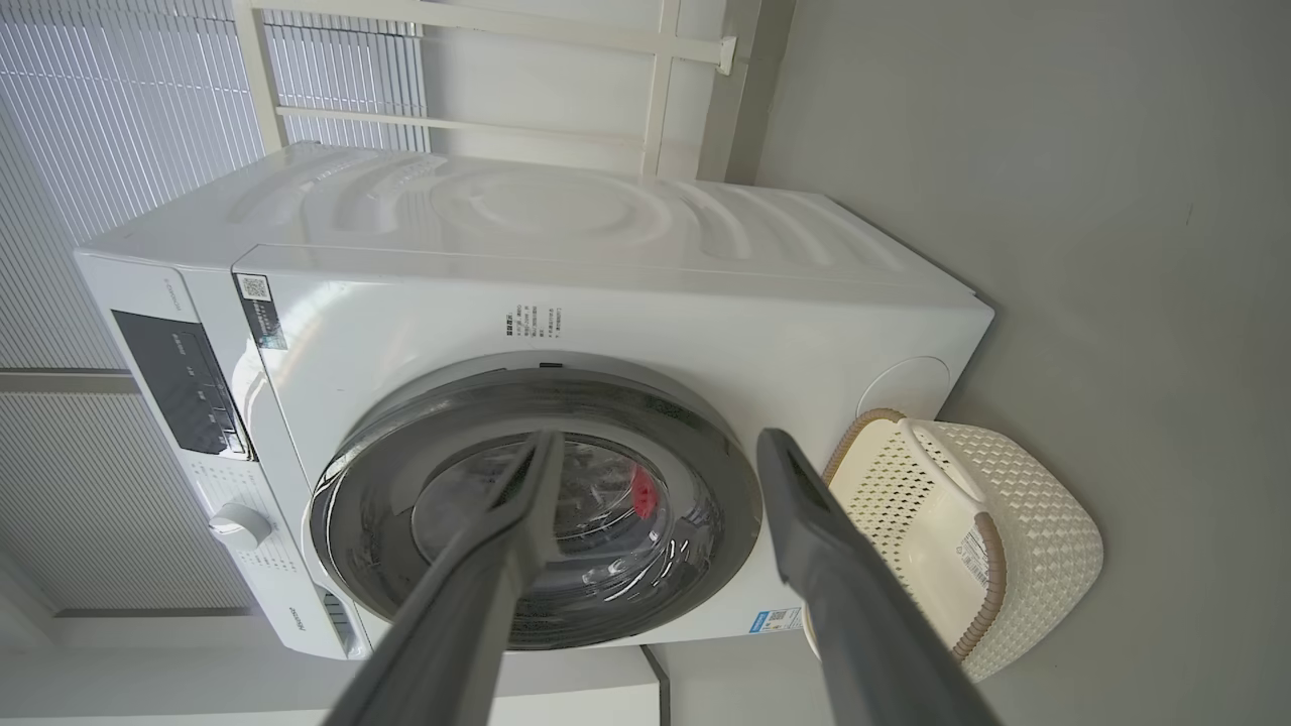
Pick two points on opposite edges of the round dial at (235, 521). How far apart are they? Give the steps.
True span ≈ 5.5 cm
Edges: (222, 508), (259, 545)
Apparent span = √((259 − 222)² + (545 − 508)²) = 52 px
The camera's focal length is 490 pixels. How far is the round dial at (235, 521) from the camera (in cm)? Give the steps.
Depth = focal length × true span / apparent span = 490 × 5.5 / 52 = 51.8 cm
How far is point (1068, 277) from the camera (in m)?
0.447
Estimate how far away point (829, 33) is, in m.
0.862
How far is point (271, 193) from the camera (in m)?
0.517
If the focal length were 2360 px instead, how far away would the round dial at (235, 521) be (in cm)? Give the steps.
Depth = focal length × true span / apparent span = 2360 × 5.5 / 52 = 249.6 cm
